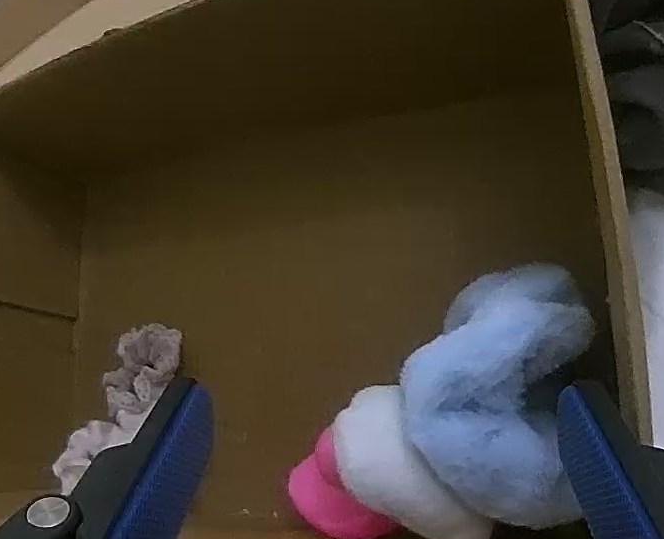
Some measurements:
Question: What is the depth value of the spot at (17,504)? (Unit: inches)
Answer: 9.5 inches

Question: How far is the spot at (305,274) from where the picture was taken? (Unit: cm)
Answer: 26.5 centimeters

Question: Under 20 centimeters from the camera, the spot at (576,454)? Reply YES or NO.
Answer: YES

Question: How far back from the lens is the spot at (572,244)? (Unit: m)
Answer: 0.218 meters

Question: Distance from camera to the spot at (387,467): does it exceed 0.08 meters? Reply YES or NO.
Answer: YES

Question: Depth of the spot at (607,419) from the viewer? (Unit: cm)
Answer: 9.7 centimeters

